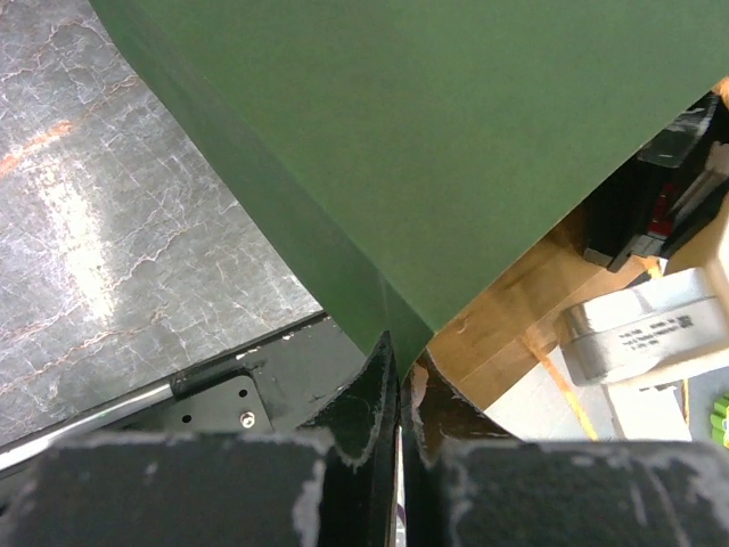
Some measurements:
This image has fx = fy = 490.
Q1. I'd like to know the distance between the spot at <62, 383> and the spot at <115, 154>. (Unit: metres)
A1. Roughly 0.147 metres

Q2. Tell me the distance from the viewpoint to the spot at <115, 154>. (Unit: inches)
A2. Roughly 11.9 inches

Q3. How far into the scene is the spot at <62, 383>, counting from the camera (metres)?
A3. Roughly 0.324 metres

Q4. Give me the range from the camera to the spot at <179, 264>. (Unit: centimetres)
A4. Roughly 33.2 centimetres

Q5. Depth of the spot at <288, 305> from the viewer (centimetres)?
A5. Roughly 36.9 centimetres

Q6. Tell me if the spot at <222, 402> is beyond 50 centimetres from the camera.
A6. No

